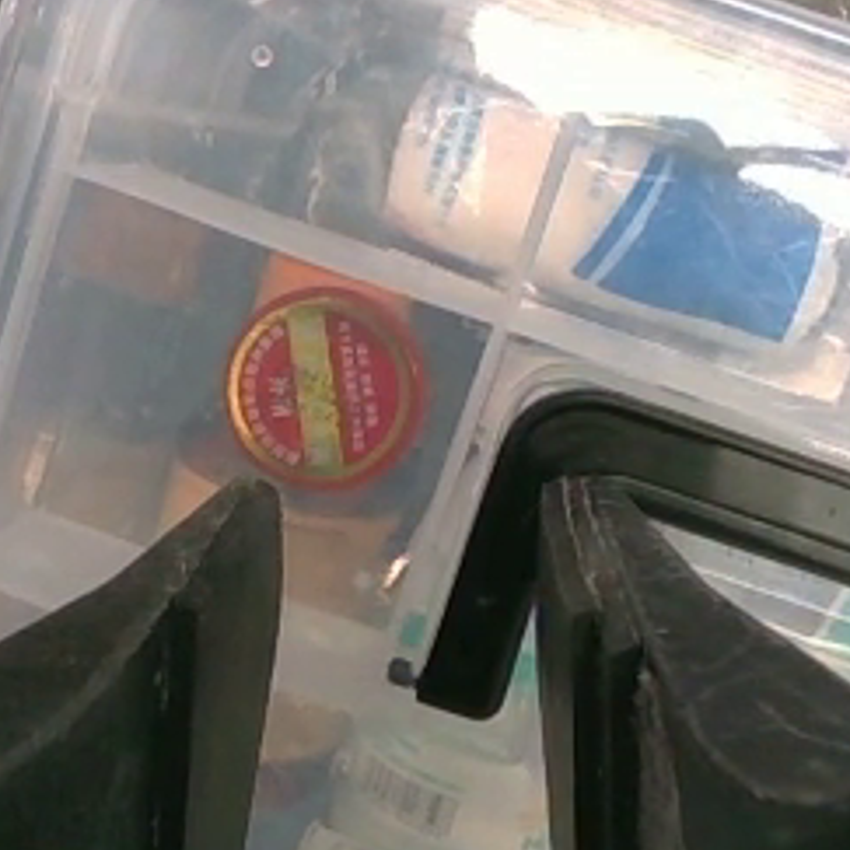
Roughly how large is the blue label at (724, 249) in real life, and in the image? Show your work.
Physical size ≈ 2.2 cm
Opposite edges: (618, 211), (808, 280)
Size in pixels = √((808 - 618)² + (280 - 211)²) = 202 px
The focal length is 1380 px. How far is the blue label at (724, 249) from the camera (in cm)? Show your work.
Distance = focal length × physical size / size in pixels = 1380 × 2.2 / 202 = 15.0 cm
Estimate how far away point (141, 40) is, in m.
0.150
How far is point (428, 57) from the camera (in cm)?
14.7
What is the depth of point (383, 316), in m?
0.151
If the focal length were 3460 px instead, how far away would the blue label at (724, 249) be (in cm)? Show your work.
Distance = focal length × physical size / size in pixels = 3460 × 2.2 / 202 = 37.7 cm
